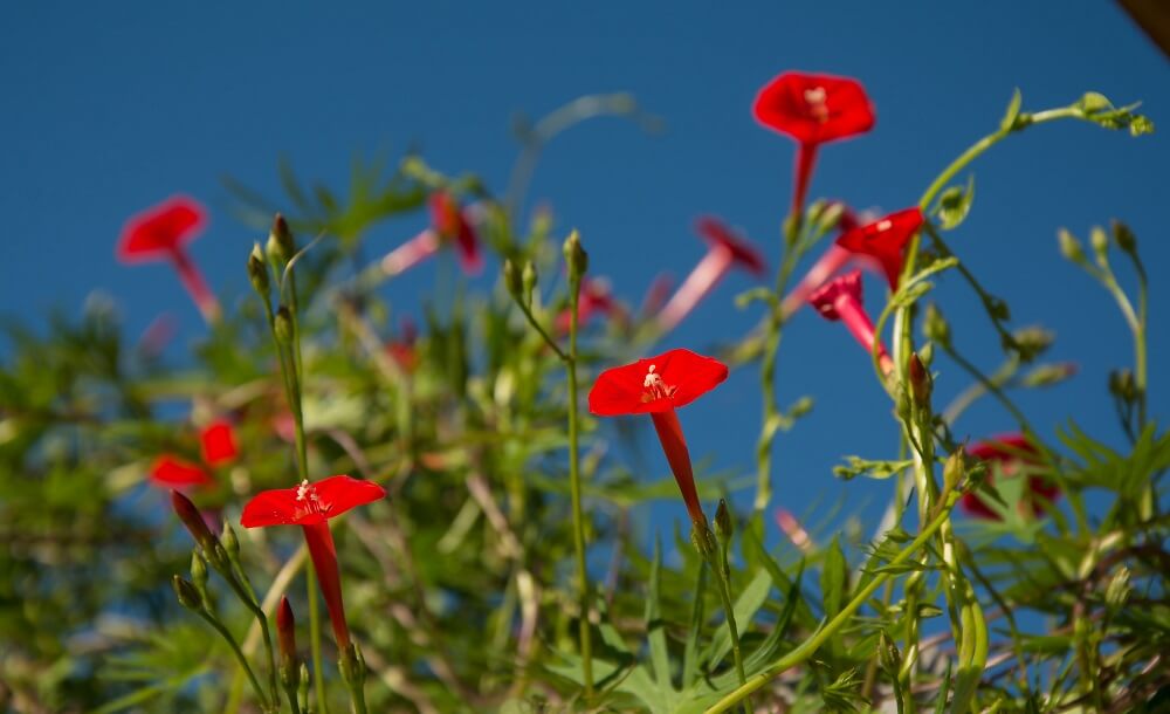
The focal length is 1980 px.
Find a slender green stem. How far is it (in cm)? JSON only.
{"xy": [577, 493], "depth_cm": 37.5}
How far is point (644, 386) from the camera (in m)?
0.337
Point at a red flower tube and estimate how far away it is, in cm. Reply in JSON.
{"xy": [661, 406], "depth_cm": 32.8}
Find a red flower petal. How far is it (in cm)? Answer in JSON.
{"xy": [309, 502], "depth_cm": 33.8}
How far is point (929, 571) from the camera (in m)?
0.347
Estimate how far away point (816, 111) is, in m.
0.431
